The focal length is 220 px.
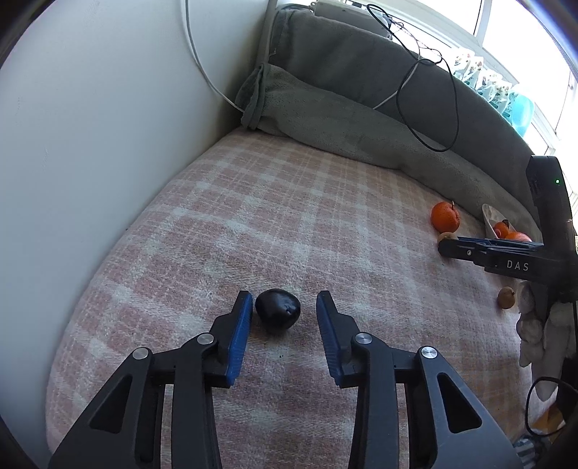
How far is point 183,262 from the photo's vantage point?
132 millimetres

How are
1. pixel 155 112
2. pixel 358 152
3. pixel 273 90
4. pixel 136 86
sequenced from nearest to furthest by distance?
1. pixel 136 86
2. pixel 155 112
3. pixel 273 90
4. pixel 358 152

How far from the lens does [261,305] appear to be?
0.117 meters

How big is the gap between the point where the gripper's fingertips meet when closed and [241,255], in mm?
40

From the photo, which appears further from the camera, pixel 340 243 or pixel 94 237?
pixel 340 243

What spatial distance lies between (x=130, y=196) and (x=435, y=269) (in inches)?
11.08

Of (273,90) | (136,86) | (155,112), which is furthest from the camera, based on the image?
(273,90)

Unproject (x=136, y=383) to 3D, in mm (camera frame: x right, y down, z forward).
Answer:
(-45, 44, 46)

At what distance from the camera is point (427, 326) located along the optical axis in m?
0.135

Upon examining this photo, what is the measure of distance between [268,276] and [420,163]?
288 millimetres

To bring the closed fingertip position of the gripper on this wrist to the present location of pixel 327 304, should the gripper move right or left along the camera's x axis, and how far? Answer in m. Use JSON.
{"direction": "right", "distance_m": 0.020}

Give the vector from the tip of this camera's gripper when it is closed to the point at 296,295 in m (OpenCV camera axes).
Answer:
(0.008, 0.000, 0.005)

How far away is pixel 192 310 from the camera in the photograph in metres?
0.114

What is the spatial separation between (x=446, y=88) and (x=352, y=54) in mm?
158

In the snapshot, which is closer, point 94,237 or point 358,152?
point 94,237

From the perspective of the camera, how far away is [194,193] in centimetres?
17.9

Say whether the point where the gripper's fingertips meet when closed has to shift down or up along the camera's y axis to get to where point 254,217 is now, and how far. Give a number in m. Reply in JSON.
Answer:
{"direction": "up", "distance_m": 0.053}

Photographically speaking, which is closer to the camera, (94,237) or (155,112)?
(94,237)

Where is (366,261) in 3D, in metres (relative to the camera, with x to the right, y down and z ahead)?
(0.064, 0.017, 0.166)

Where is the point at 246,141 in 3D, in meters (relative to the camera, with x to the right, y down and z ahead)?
(-0.048, -0.125, 0.260)

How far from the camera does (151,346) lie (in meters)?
0.093

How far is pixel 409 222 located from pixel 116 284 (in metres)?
0.278

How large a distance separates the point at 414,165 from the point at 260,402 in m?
0.344

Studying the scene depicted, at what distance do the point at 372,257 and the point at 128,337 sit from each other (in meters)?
0.180

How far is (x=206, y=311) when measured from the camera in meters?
0.115

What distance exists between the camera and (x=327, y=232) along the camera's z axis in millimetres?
179

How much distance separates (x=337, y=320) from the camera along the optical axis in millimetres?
87
